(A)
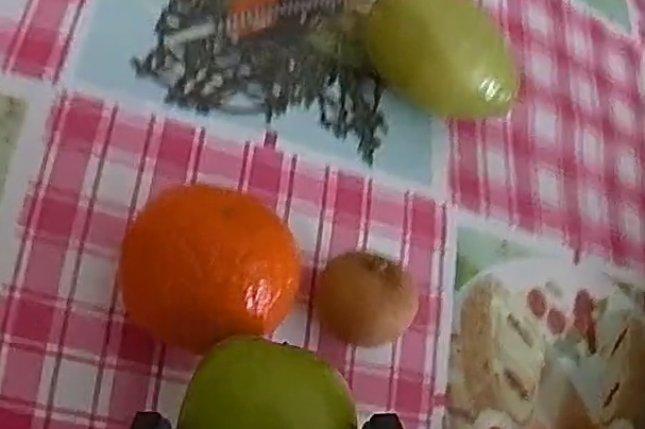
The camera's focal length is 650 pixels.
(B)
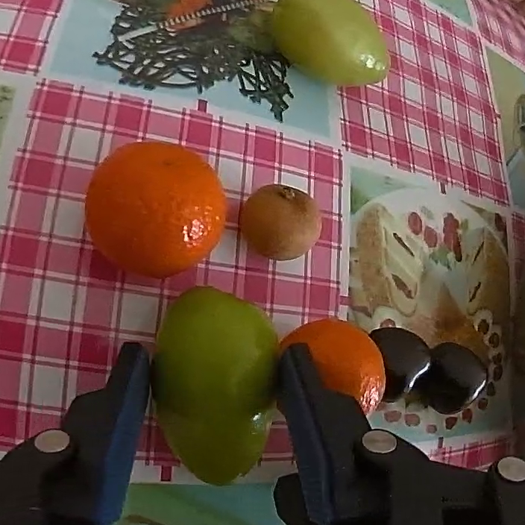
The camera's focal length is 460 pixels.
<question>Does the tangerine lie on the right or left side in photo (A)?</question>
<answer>left</answer>
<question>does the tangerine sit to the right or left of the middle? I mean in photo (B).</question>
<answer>left</answer>
